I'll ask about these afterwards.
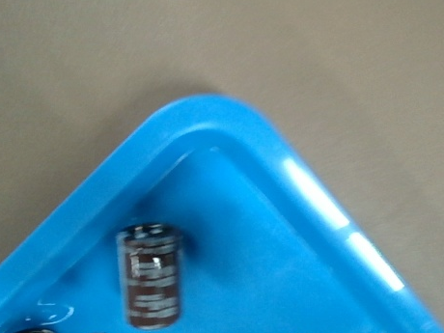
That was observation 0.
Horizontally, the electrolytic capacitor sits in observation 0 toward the left.
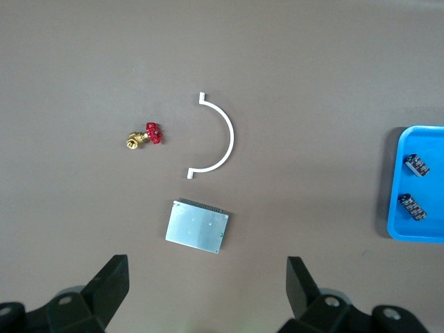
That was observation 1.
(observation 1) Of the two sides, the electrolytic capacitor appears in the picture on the right.
